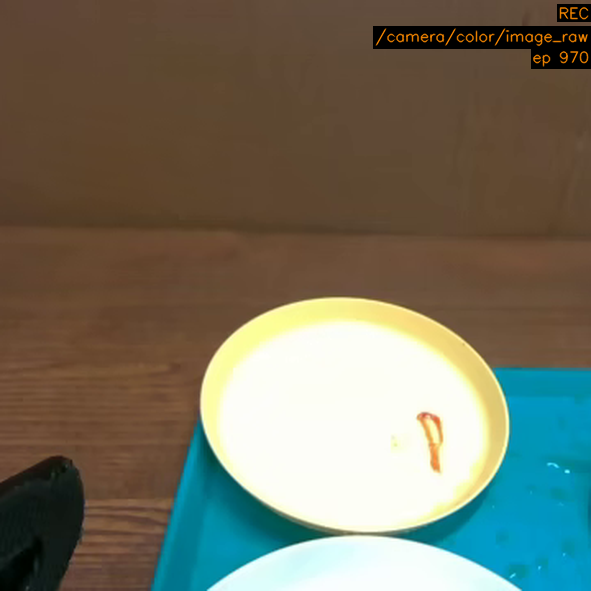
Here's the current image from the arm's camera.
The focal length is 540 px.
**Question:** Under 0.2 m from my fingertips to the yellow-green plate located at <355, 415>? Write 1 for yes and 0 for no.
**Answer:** 0

